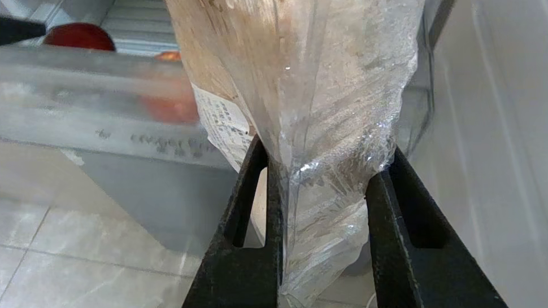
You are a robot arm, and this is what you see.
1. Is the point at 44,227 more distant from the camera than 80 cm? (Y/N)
Y
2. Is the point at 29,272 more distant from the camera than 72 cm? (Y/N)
Y
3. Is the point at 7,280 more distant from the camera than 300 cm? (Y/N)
N
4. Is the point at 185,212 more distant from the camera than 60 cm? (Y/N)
Y
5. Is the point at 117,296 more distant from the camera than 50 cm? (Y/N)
Y
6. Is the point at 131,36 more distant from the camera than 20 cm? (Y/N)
Y
